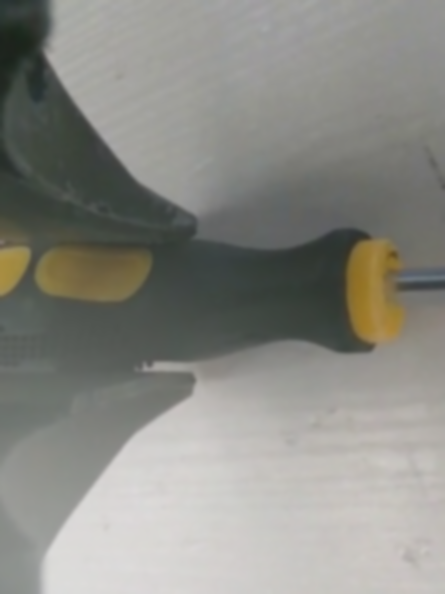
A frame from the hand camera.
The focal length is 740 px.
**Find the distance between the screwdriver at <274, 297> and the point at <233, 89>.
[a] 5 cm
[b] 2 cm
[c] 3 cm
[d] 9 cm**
[a] 5 cm

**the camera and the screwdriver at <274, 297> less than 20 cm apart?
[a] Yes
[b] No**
[a] Yes

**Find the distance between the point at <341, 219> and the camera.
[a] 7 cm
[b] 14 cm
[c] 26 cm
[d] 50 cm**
[b] 14 cm

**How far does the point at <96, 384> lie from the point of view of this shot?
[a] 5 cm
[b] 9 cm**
[b] 9 cm

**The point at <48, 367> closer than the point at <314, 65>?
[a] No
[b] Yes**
[b] Yes

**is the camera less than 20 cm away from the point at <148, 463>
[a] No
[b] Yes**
[b] Yes

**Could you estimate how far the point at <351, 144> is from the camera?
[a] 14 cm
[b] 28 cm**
[a] 14 cm

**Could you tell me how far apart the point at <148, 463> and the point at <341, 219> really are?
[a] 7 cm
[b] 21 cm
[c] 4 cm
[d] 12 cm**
[a] 7 cm

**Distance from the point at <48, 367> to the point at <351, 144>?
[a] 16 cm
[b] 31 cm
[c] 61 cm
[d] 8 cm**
[d] 8 cm

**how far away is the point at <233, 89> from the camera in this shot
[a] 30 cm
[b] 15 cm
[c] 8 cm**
[b] 15 cm

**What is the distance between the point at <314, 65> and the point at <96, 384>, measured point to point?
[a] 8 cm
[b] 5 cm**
[a] 8 cm

